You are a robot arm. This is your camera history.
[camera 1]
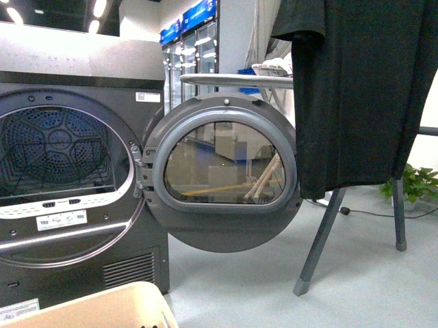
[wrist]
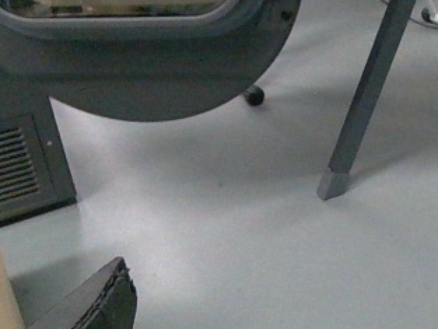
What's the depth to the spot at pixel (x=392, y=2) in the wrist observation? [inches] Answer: Approx. 34.0 in
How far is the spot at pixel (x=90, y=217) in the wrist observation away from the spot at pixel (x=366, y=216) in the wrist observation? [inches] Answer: Approx. 19.5 in
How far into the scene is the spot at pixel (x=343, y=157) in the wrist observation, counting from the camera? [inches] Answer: Approx. 39.4 in
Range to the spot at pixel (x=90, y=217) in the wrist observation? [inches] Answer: Approx. 41.1 in
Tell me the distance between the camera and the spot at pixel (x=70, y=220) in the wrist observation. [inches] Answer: Approx. 41.1 in
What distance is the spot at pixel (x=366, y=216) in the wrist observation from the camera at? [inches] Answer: Approx. 38.9 in
